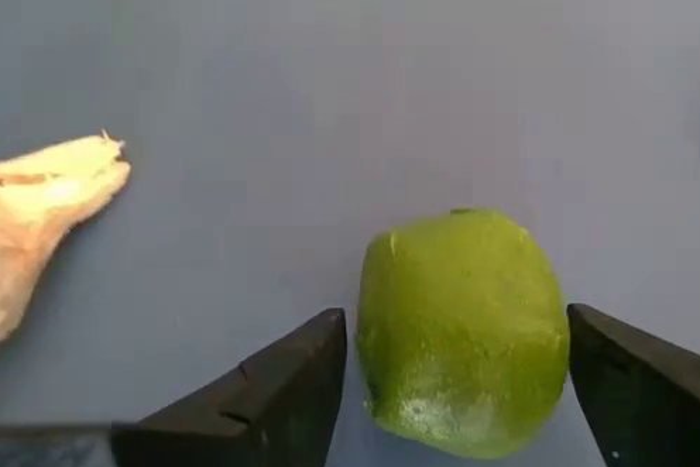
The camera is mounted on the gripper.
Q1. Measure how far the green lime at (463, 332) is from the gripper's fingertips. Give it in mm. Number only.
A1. 23

